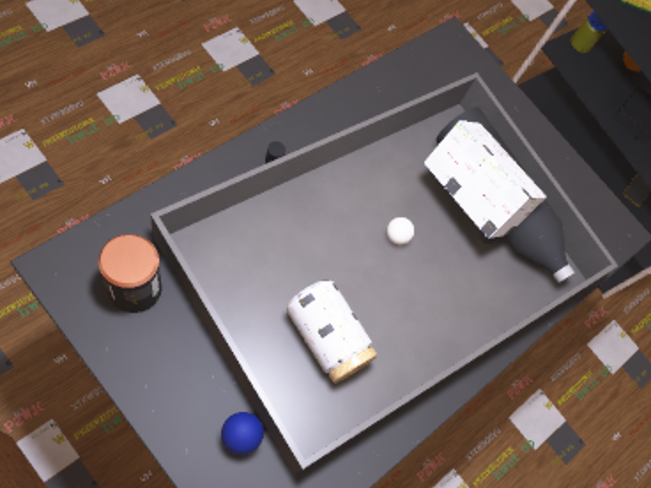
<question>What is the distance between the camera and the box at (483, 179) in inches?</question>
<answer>38.1 in, roughly.</answer>
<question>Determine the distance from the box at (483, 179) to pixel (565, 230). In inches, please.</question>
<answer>About 8.5 in.</answer>
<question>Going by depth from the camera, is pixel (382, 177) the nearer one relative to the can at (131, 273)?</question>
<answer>No.</answer>
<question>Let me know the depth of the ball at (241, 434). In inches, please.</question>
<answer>It's 32.2 in away.</answer>
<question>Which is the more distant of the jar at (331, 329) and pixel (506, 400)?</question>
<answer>Pixel (506, 400) is further away.</answer>
